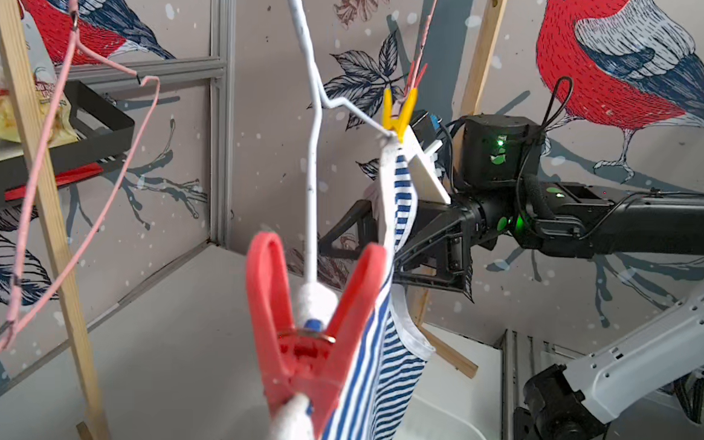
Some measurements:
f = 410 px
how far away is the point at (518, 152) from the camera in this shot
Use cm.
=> 43.9 cm.
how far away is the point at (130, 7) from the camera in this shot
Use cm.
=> 66.6 cm.
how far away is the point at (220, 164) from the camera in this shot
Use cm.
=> 99.1 cm.
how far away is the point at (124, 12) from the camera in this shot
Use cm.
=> 65.6 cm.
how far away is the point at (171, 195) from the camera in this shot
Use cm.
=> 91.3 cm.
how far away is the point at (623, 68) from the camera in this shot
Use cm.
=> 73.0 cm.
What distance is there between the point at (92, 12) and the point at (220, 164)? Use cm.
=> 43.5 cm.
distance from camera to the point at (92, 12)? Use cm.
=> 60.2 cm.
